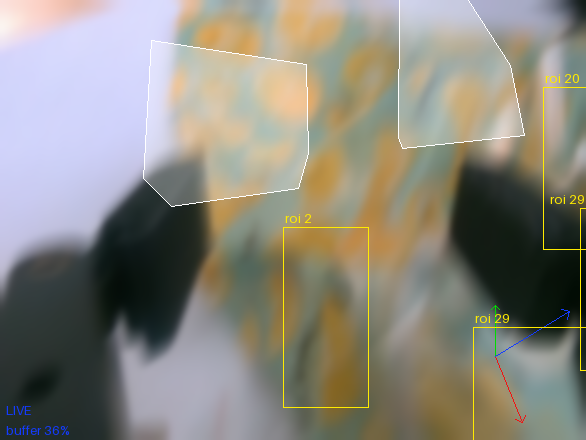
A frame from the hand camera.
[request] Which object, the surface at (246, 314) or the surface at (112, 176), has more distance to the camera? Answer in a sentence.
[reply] In this photo, of the surface at (246, 314) and the surface at (112, 176), the more distant one is the surface at (112, 176).
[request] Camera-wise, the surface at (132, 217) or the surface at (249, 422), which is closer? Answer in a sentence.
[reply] Between the surface at (132, 217) and the surface at (249, 422), the one more in the foreground is the surface at (132, 217).
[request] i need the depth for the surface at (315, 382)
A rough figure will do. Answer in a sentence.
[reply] The z-distance from the camera to the surface at (315, 382) is 166 mm.
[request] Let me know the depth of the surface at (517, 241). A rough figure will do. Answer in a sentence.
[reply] The surface at (517, 241) is at a depth of 83 mm.
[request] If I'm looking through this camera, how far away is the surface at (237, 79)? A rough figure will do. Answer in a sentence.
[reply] The range from the camera to the surface at (237, 79) is 270 mm.
